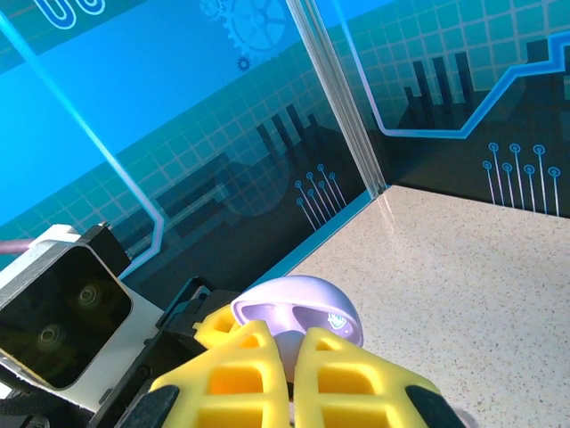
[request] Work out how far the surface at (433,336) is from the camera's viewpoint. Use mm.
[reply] 512
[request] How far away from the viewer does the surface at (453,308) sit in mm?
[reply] 533
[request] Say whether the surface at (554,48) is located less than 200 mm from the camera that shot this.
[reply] no
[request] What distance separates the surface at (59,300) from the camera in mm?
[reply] 124
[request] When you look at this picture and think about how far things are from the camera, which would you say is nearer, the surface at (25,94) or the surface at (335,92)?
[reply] surface at (25,94)
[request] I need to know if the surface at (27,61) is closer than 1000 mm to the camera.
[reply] yes
